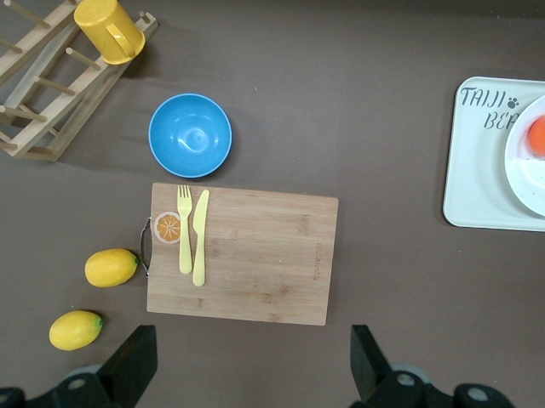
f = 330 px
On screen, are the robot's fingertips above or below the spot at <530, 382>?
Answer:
above
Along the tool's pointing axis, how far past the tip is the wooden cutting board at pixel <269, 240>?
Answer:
426 millimetres
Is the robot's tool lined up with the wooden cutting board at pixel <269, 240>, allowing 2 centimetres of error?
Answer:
no
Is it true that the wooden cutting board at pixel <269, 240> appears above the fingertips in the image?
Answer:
yes
